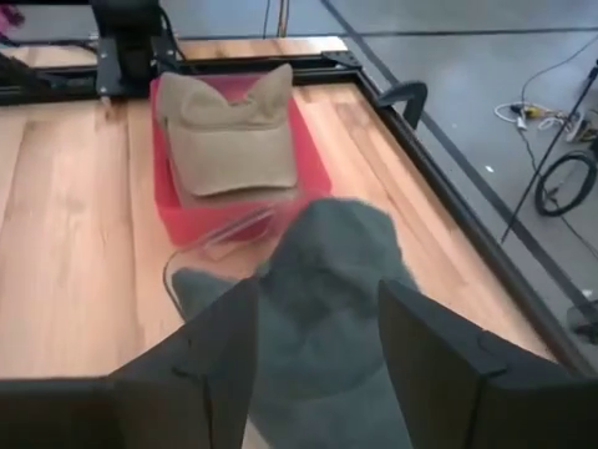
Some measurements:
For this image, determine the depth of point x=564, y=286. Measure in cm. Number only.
147.6

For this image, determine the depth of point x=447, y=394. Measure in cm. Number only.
7.3

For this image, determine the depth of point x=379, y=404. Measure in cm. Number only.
25.5

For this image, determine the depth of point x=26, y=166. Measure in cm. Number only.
49.5

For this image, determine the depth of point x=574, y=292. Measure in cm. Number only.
146.5

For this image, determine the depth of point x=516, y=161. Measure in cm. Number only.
204.3

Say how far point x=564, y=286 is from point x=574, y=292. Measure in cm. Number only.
3.6

